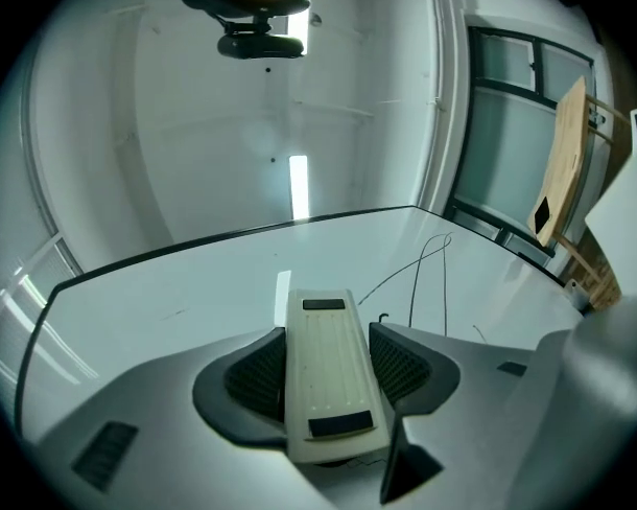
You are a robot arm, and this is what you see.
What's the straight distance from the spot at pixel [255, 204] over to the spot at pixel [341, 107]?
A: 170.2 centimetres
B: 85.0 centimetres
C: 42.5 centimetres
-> A: 170.2 centimetres
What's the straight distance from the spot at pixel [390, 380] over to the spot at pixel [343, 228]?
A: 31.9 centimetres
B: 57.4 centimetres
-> A: 31.9 centimetres
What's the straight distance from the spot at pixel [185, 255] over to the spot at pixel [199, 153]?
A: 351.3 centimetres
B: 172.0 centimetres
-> B: 172.0 centimetres
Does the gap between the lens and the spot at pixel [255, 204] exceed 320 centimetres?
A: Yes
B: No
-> B: No
